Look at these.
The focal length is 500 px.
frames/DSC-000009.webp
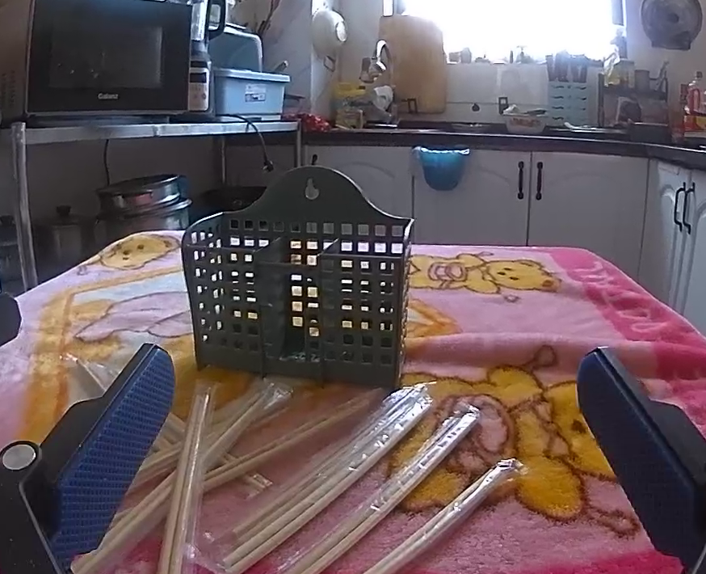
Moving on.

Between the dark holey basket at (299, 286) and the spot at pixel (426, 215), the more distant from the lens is the spot at pixel (426, 215).
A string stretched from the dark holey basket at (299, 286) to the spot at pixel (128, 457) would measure 29.4 centimeters.
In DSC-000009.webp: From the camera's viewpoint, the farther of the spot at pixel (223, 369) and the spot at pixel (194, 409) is the spot at pixel (223, 369).
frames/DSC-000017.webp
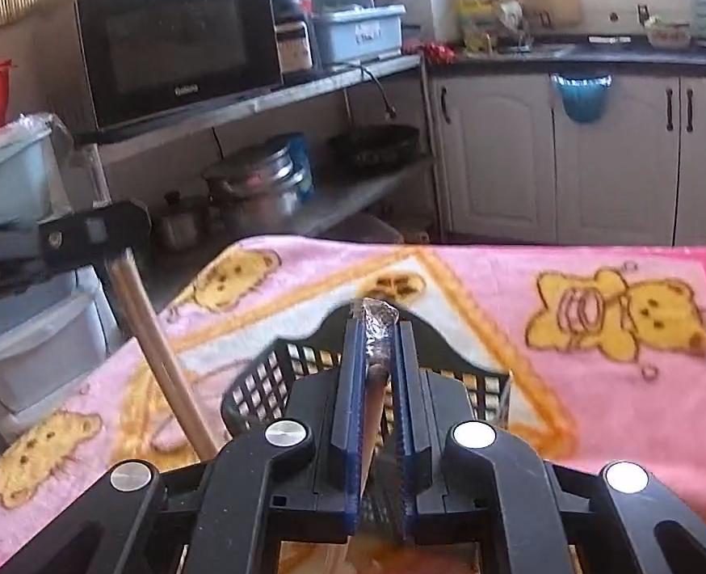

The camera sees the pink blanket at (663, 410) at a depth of 36.3 centimeters.
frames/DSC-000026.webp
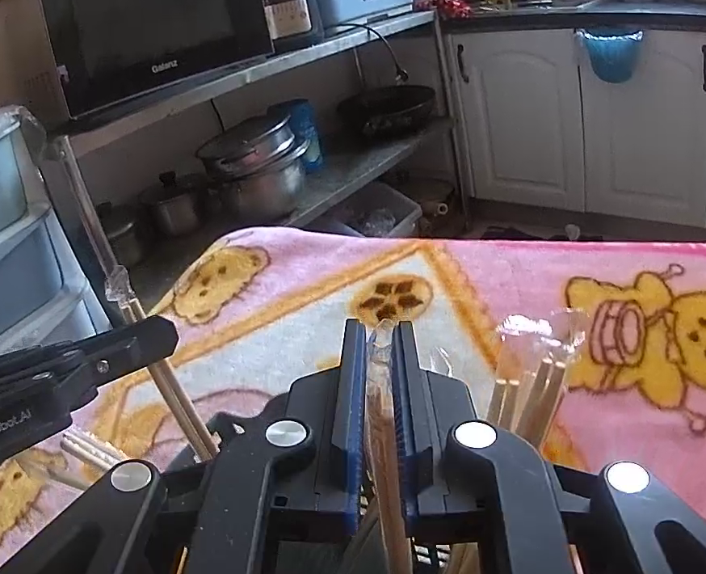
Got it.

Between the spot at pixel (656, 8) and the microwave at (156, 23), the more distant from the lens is the spot at pixel (656, 8).
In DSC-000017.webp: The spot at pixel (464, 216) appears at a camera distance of 178.8 centimeters.
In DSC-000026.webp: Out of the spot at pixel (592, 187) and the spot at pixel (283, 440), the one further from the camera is the spot at pixel (592, 187).
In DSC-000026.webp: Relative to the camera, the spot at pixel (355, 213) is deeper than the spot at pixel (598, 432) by 102.6 centimeters.
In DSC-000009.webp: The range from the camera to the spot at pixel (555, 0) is 186.9 centimeters.
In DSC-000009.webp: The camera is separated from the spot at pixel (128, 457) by 9.0 centimeters.
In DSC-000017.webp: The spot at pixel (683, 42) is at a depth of 126.2 centimeters.
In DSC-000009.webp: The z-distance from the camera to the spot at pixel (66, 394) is 34.6 centimeters.
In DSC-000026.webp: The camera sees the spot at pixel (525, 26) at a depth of 122.0 centimeters.
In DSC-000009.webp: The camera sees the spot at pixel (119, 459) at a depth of 8.7 centimeters.
